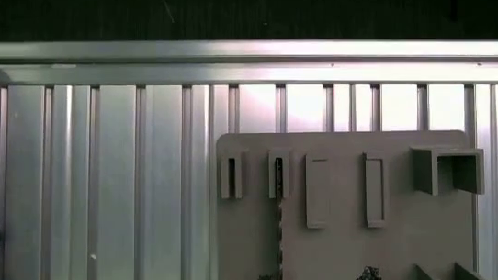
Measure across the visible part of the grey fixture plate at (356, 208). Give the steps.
Actual size ≈ 21.0 cm
Edge pixels: (218, 241), (474, 237)
Apparent size = sqrt((474 - 218)^2 + (241 - 237)^2) = 256 px
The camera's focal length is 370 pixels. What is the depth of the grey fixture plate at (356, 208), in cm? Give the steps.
Distance from the camera = focal length * actual size / apparent size = 370 * 21.0 / 256 = 30.4 cm
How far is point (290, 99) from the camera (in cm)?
30.5
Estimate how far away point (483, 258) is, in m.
0.301
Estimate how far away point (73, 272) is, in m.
0.303
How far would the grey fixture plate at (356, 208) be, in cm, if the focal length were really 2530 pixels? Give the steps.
Distance from the camera = focal length * actual size / apparent size = 2530 * 21.0 / 256 = 207.5 cm
